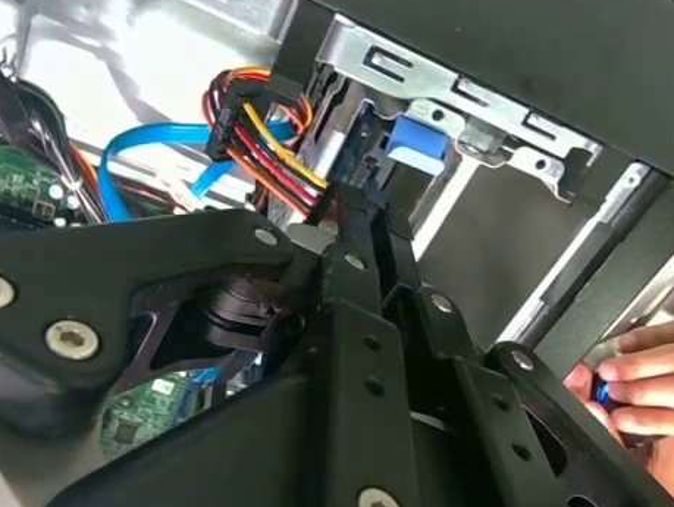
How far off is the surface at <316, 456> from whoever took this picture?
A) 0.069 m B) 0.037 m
A)
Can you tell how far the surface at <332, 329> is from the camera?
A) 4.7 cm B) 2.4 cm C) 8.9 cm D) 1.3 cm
C)
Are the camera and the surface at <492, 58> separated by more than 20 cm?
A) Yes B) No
B)
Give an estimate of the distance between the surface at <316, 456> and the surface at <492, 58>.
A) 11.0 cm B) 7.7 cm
A)
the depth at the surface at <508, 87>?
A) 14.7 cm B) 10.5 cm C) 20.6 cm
A)
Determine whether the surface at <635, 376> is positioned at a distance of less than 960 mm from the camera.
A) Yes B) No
A)
